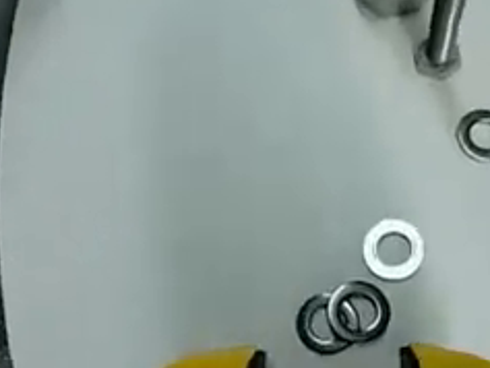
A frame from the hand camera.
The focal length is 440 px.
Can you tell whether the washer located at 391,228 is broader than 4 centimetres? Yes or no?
No.
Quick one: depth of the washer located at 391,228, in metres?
Its depth is about 0.137 metres.
